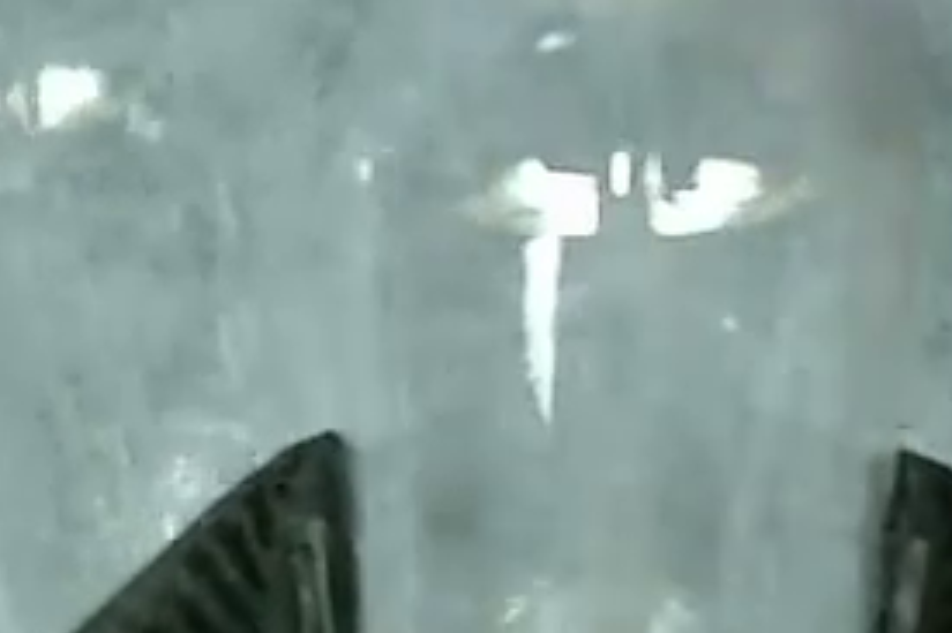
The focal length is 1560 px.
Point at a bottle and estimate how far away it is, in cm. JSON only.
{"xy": [631, 157], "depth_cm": 13.4}
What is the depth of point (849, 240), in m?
0.140
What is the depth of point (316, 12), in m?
0.135
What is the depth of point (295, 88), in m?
0.139
